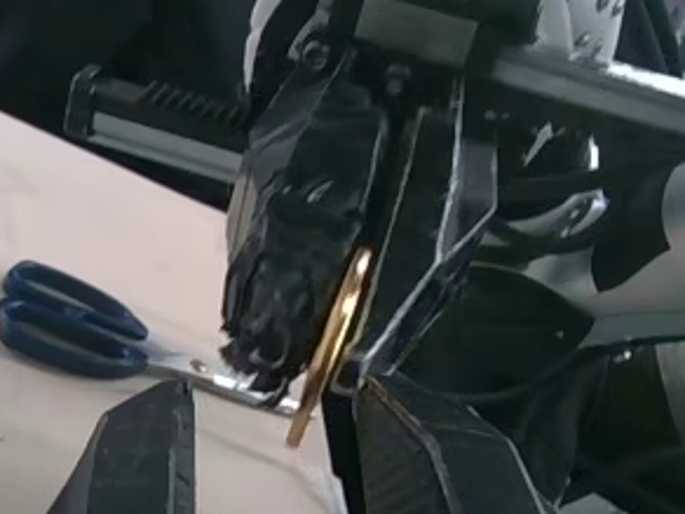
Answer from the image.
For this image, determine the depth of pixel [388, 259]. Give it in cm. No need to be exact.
11
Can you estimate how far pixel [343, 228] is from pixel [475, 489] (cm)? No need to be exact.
5
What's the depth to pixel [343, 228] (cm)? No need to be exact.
11
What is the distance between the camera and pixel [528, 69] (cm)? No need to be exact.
16
